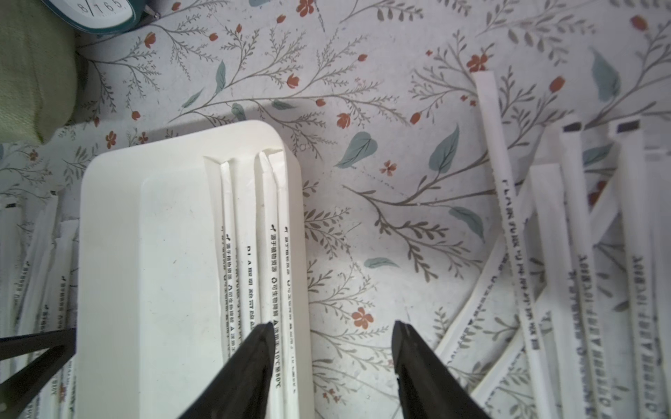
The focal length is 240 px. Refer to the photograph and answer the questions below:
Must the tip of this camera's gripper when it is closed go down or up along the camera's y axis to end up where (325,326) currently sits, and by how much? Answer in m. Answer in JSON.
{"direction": "down", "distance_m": 0.034}

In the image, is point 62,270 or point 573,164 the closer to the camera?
point 573,164

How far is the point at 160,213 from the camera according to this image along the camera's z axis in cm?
22.0

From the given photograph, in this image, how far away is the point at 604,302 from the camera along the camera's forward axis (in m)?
0.137

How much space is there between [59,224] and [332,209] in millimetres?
320

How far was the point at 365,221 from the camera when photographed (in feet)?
0.568

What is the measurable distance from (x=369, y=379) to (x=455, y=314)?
0.073 m

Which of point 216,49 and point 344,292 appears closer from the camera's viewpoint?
point 344,292

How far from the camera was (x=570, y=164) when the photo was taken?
0.135 meters

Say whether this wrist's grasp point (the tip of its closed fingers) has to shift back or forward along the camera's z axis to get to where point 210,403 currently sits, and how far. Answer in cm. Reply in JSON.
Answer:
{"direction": "back", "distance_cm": 3.5}

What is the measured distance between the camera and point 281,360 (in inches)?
7.16

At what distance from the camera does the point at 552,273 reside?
13.6 centimetres

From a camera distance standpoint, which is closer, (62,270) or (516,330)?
(516,330)

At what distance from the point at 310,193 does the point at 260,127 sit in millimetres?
58

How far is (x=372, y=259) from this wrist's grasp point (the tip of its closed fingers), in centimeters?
8.1

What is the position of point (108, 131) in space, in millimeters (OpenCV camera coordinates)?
(-240, -75, 252)

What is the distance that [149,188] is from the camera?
22.4 centimetres

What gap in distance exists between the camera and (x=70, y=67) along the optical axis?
0.771 ft

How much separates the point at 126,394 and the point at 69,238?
0.172 m

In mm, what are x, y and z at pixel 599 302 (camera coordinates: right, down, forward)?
(157, 53, 138)

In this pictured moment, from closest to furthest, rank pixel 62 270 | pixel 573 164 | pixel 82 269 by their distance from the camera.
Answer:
1. pixel 573 164
2. pixel 82 269
3. pixel 62 270

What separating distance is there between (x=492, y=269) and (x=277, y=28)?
9.47 inches

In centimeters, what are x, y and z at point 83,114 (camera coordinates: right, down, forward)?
(-28.2, -9.7, 26.5)

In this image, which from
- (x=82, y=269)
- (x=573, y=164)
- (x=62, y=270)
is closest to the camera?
(x=573, y=164)

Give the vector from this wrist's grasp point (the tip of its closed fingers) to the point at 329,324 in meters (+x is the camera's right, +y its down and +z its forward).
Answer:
(-0.003, 0.032, 0.080)

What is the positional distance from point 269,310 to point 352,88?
175 millimetres

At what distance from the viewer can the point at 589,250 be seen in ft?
0.431
